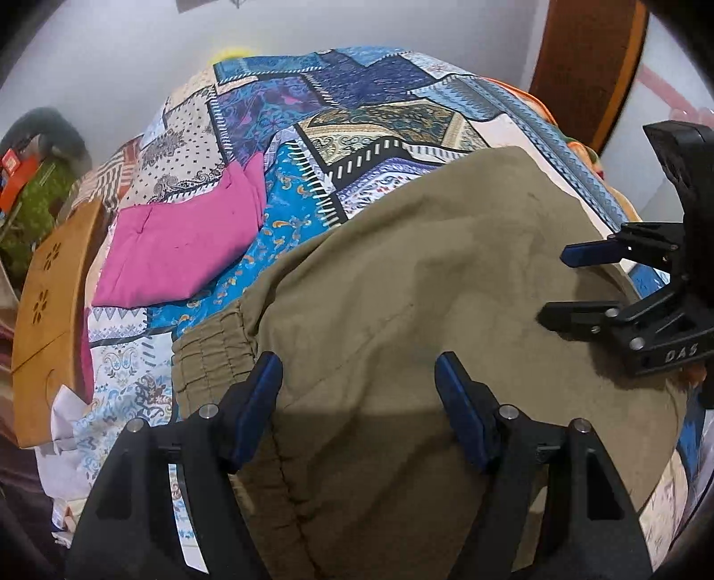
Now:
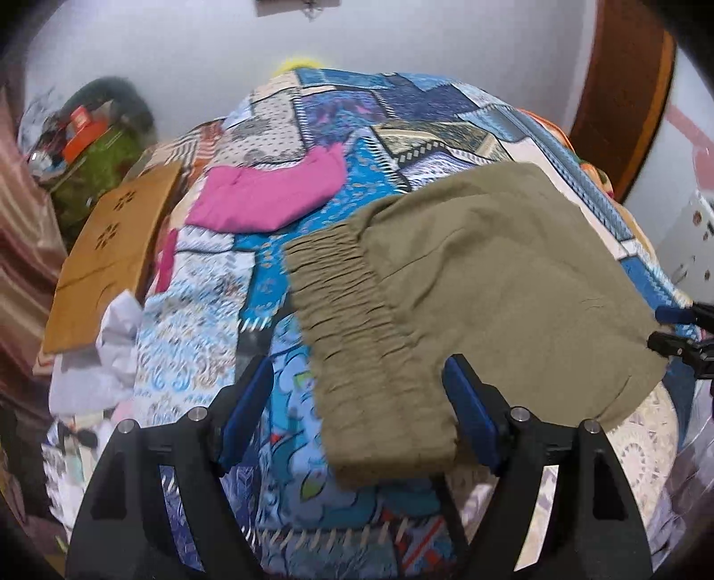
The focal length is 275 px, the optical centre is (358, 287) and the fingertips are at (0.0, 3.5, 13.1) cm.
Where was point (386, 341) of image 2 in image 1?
out of view
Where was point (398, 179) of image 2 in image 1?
[331, 209]
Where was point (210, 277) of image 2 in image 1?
[129, 379]
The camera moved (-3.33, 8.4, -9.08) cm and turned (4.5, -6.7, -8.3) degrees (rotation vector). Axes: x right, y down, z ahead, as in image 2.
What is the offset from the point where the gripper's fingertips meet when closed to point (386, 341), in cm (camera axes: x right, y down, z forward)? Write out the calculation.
Same point in image 1: out of view, so can't triangulate
Estimated depth ≈ 12.6 cm
Right of the camera = (x − centre x) × depth / focal length = (386 − 358) × 12.6 / 275 = 1.3 cm
Down from the camera = (y − centre y) × depth / focal length = (341 − 287) × 12.6 / 275 = 2.5 cm
Offset = (right, down, depth) − fingertips = (1.3, 2.5, 12.6) − (0.0, 3.5, 13.1) = (1.3, -1.0, -0.5) cm
Would closing now pinch that exact spot? maybe
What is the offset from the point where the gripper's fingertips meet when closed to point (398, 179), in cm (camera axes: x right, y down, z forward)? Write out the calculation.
Same point in image 1: (331, 209)
Lens distortion: too large to triangulate
Estimated depth ≈ 29.7 cm
Right of the camera ≈ 4.6 cm
Down from the camera ≈ -12.5 cm
Offset = (right, down, depth) − fingertips = (4.6, -12.5, 29.7) − (0.0, 3.5, 13.1) = (4.6, -16.0, 16.6) cm
Would closing now pinch that exact spot? no
